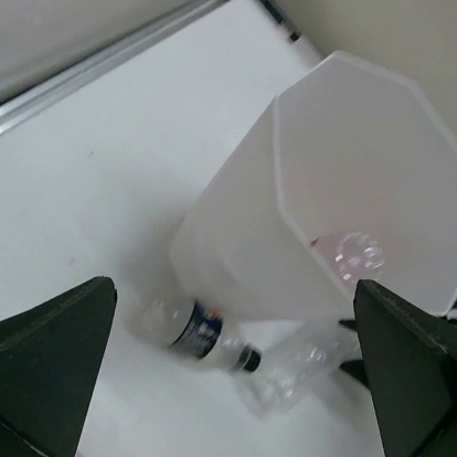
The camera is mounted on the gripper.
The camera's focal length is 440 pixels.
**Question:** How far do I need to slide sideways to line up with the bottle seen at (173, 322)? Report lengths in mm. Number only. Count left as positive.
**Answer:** 75

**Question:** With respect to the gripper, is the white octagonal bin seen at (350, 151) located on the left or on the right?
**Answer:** right

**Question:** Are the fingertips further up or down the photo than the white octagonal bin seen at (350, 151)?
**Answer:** down

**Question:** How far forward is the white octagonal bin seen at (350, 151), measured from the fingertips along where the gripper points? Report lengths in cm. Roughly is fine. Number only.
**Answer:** 26

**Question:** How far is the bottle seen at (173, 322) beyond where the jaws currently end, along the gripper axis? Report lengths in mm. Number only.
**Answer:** 142

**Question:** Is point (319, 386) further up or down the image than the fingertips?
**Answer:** down

